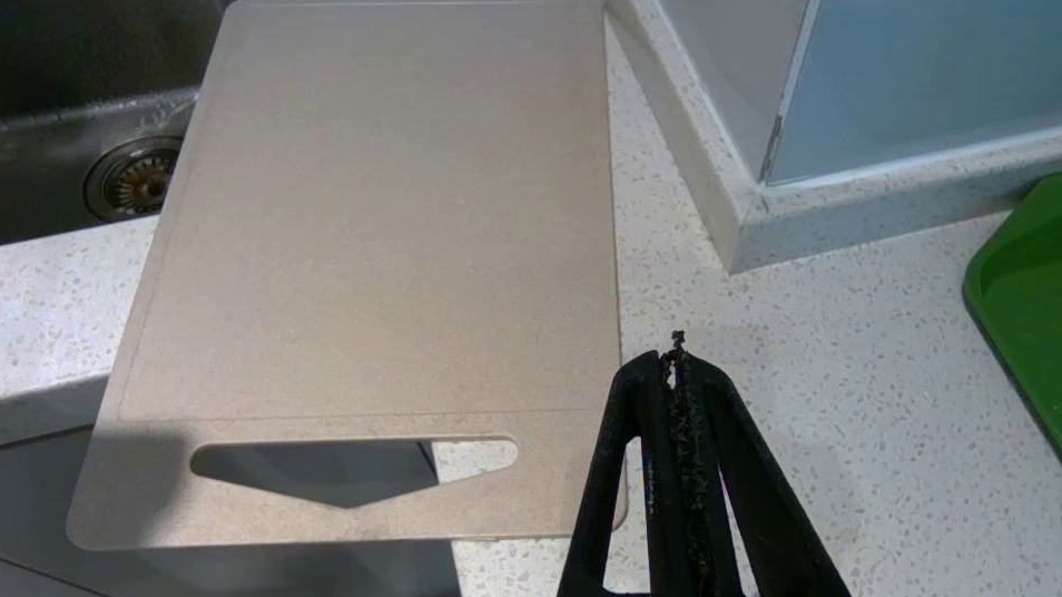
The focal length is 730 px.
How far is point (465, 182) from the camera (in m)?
0.41
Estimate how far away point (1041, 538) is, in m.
0.32
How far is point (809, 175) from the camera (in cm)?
35.6
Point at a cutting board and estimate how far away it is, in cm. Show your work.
Pixel: (379, 295)
Opposite edges: (143, 275), (615, 275)
Apparent size = 615 - 143 = 472 px
Real size ≈ 24.6 cm
Depth = focal length × real size / apparent size = 730 × 24.6 / 472 = 38.0 cm
